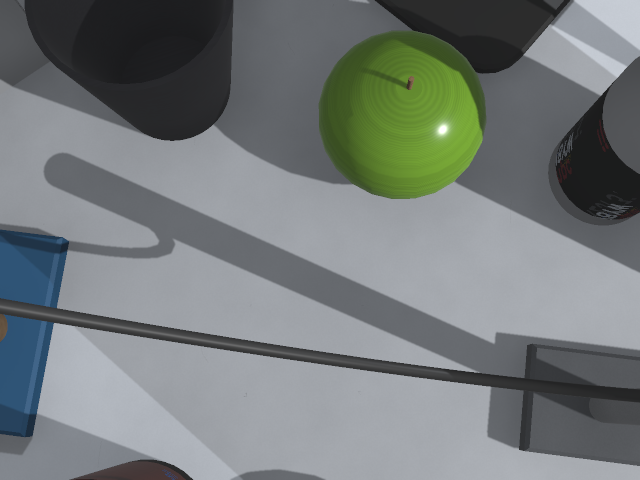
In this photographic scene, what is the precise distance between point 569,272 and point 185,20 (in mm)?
243

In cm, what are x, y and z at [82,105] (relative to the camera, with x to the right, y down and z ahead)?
(-13.1, -7.4, 45.5)

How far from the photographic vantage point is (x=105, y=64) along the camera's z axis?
0.430m

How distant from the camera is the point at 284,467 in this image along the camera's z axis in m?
0.417

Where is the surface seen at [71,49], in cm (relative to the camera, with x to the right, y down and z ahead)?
(-11.6, -8.9, 38.7)

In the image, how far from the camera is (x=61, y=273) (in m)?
0.432

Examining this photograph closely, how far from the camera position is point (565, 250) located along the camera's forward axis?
43.8cm

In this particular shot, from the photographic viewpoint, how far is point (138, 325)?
26.7 cm

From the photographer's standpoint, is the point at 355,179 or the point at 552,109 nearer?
the point at 355,179

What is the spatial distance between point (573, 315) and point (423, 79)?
15.1 cm

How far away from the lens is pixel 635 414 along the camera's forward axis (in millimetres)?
348

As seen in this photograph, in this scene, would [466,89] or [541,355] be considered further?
[541,355]

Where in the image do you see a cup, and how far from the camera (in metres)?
(143, 55), 0.456 metres

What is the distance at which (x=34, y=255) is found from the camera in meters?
0.423

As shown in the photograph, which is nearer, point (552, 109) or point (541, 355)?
point (541, 355)

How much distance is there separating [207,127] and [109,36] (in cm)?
6.8

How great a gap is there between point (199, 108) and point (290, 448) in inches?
6.93

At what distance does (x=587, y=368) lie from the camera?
41.1 centimetres
